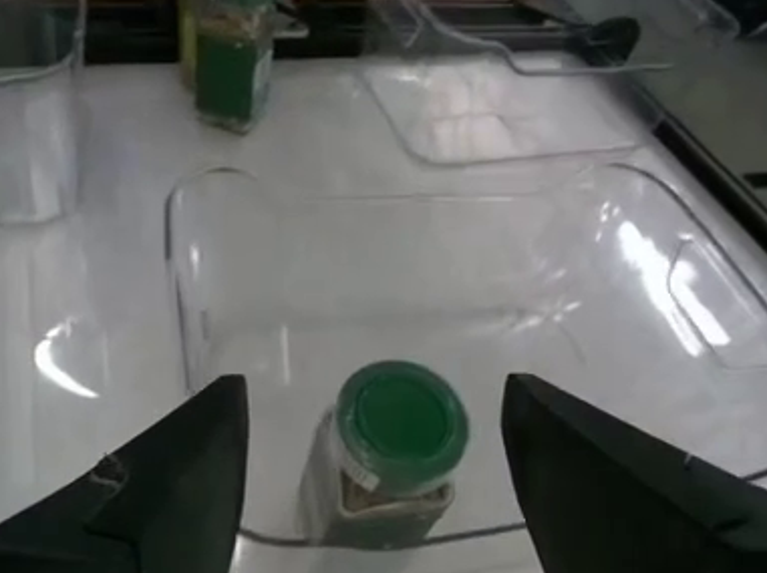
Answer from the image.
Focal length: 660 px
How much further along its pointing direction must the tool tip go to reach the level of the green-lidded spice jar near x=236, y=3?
34.9 centimeters.
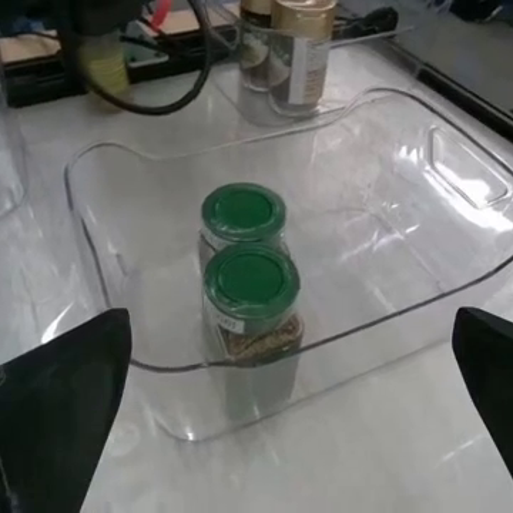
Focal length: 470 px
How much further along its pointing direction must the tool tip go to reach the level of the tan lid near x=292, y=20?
38.5 centimeters.
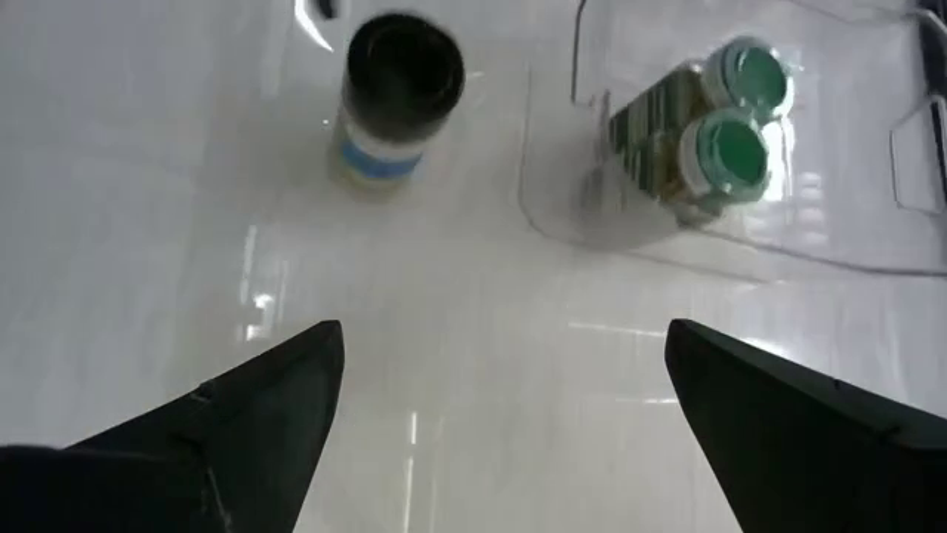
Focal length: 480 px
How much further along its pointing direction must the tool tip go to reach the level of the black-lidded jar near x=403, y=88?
9.0 centimeters.
